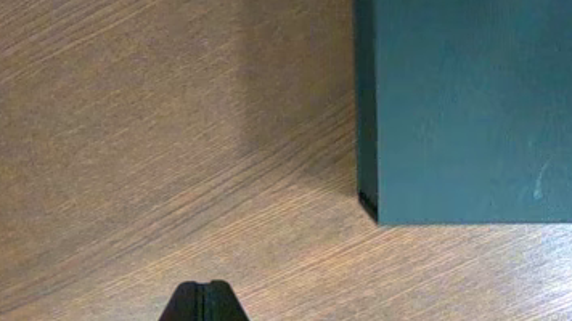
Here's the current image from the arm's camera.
Q1. depth from camera for the surface at (299,48)
(in cm)
A1. I'd say 38.7 cm.

Q2. How far is the surface at (540,196) from me, looking through this camera (cm)?
A2. I'd estimate 31.5 cm.

Q3. Give an estimate of the distance between the surface at (264,193) and the surface at (489,255). (in cm)
A3. ~16.8 cm

Q4. What is the Euclidean distance between the surface at (534,84) and the surface at (540,196) (cm)?
A4. I get 6.3 cm.

Q5. I want to know how far the surface at (503,207) is from the camera. (in cm)
A5. Somewhere near 31.6 cm.

Q6. From the surface at (299,48), how far is the surface at (413,178) (cm)?
A6. About 13.4 cm.

Q7. Is the surface at (534,84) at a shallower depth than the surface at (489,255)? Yes or no?
A7. yes

